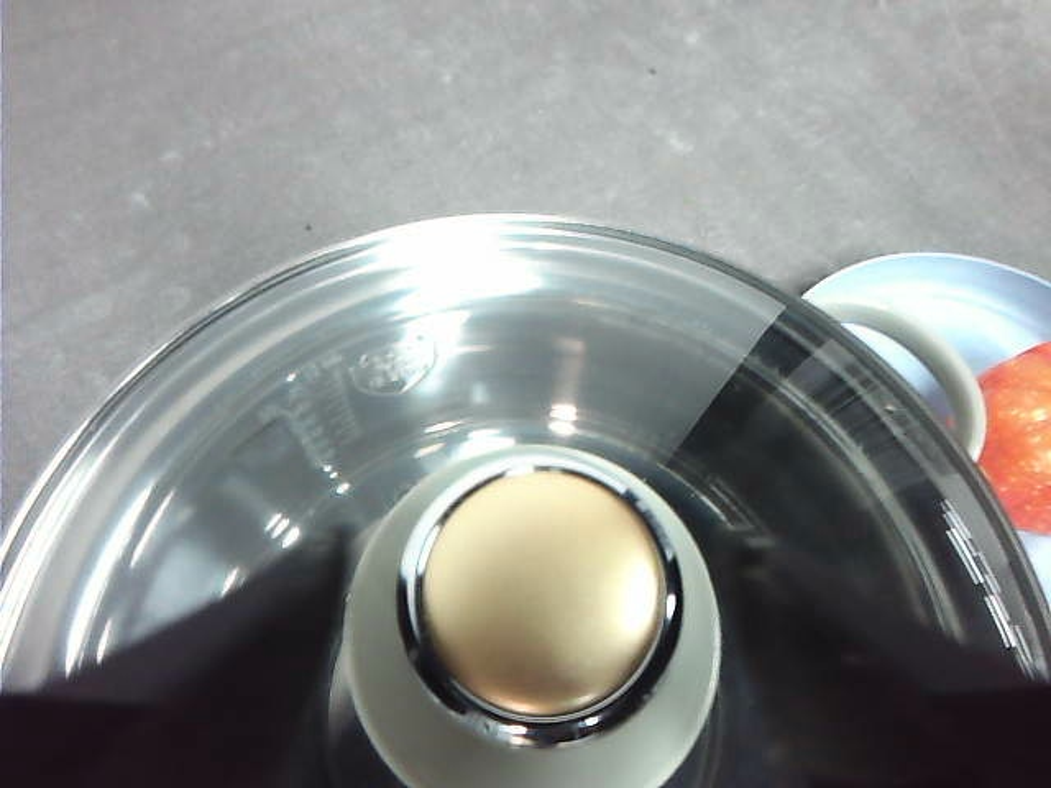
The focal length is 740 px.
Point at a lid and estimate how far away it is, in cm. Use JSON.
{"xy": [417, 352], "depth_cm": 22.9}
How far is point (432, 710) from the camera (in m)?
0.097
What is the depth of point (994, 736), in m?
0.053
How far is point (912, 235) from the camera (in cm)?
40.6
